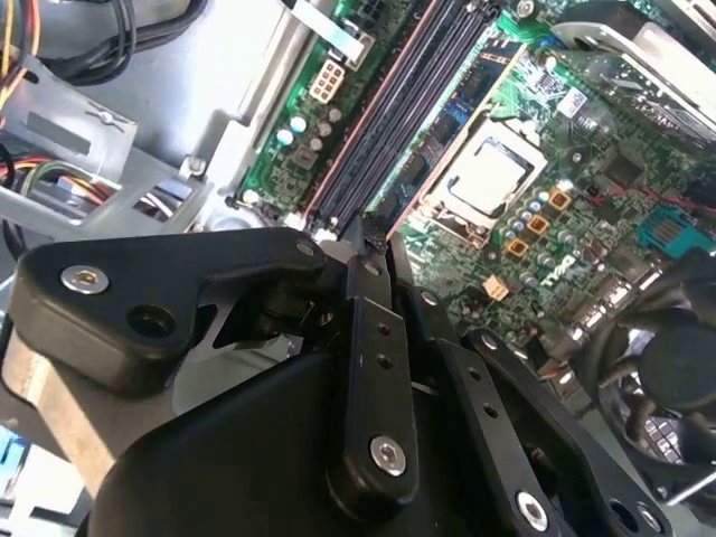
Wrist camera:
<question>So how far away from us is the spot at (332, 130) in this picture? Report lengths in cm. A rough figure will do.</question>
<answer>24 centimeters</answer>
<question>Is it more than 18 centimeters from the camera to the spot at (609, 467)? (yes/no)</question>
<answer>no</answer>
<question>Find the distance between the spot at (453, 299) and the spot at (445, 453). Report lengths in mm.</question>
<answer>227 millimeters</answer>
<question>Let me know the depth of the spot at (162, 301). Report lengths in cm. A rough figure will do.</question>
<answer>7 centimeters</answer>
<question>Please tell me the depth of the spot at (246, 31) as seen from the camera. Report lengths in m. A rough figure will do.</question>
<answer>0.23 meters</answer>
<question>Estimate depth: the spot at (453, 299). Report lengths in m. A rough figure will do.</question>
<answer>0.30 meters</answer>
